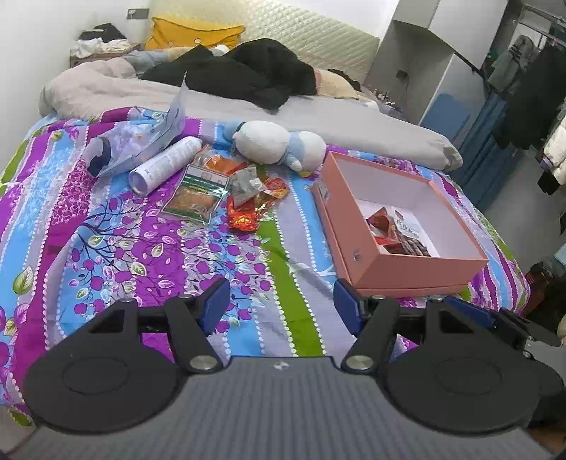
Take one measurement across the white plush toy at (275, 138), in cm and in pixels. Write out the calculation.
Real size ≈ 10.0 cm
Edges: (270, 164), (278, 124)
Size in pixels = √((278 - 270)² + (164 - 124)²) = 41 px
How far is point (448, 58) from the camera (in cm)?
151.1
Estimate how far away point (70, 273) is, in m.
0.283
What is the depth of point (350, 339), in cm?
37.4
